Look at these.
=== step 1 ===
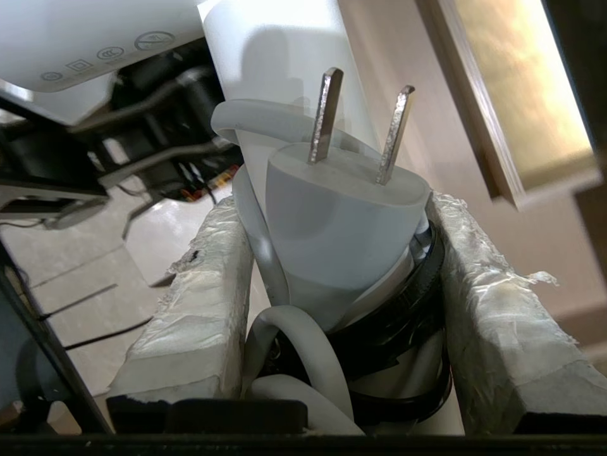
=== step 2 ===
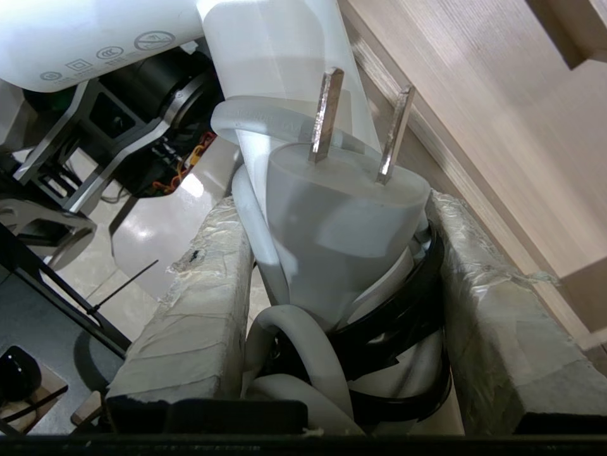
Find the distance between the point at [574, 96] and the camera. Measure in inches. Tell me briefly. Somewhere near 17.2 inches.
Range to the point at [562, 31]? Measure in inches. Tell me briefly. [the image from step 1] Close to 23.8 inches.
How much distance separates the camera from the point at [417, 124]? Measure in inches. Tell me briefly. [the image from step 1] 25.9 inches, roughly.
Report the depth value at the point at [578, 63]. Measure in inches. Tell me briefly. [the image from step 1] Around 23.9 inches.
